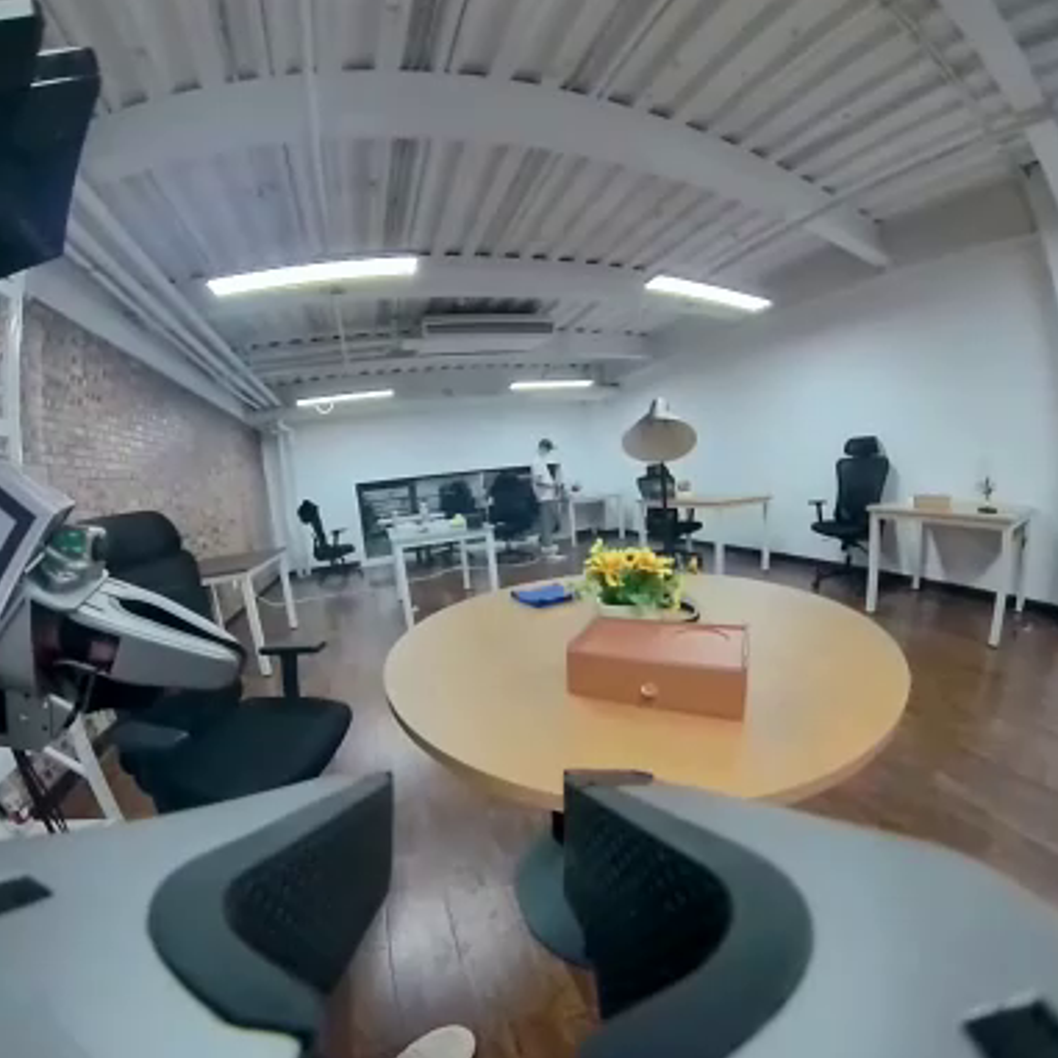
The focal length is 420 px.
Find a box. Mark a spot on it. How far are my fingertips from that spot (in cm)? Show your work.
Where the fingertips would meet: pixel (453, 760), depth ≈ 10.7 cm
Box: pixel (659, 667), depth ≈ 49.2 cm
Forward = object depth - fingertip depth = 49.2 - 10.7 = 38.5 cm
Right of the fingertips ≈ 23.3 cm
Down from the fingertips ≈ 7.7 cm
Total distance = √(forward² + right² + down²) = √(38.5² + 23.3² + 7.7²) = 45.7 cm
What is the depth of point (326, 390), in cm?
508.4
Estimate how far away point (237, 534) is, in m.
4.168
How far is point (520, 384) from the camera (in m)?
5.330
